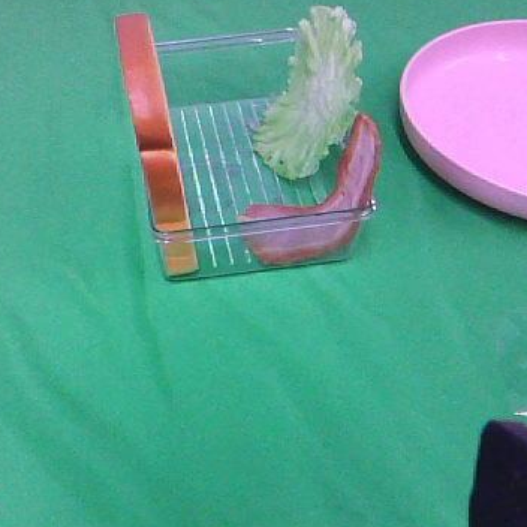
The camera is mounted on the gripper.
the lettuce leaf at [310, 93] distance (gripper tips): 41.0 cm
